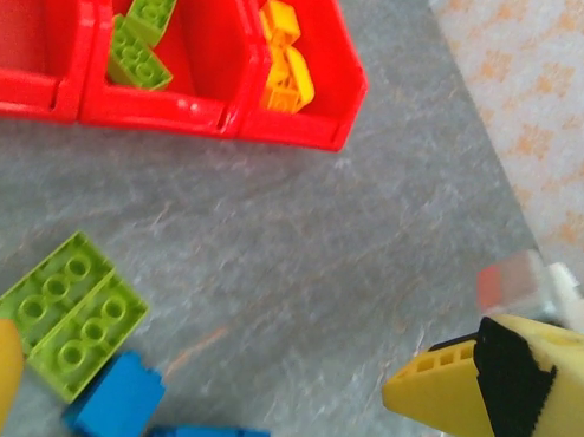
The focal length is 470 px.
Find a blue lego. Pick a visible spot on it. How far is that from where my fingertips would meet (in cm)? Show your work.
Where the fingertips would meet: pixel (244, 340), depth ~ 9.4 cm
Blue lego: pixel (111, 412), depth ~ 23.3 cm
Forward = object depth - fingertip depth = 23.3 - 9.4 = 13.9 cm
Right of the fingertips ~ -6.5 cm
Down from the fingertips ~ 8.8 cm
Straight-line distance = sqrt(forward**2 + right**2 + down**2) = sqrt(13.9**2 + (-6.5)**2 + 8.8**2) = 17.7 cm
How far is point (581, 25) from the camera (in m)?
0.657
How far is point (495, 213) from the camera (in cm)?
61.2
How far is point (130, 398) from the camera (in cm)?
24.0
